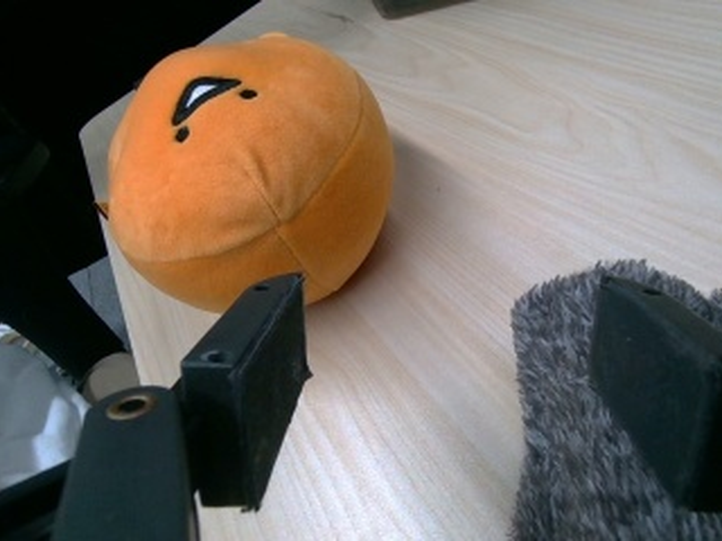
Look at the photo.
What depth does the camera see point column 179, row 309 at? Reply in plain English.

I'd say 276 millimeters.

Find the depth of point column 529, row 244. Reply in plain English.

Roughly 199 millimeters.

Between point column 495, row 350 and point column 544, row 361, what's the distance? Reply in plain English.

It comes to 36 millimeters.

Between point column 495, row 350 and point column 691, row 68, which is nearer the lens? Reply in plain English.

I'd say point column 495, row 350.

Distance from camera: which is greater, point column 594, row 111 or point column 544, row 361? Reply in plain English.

Point column 594, row 111 sits farther back.

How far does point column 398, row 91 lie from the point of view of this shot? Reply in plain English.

Maybe 321 millimeters.

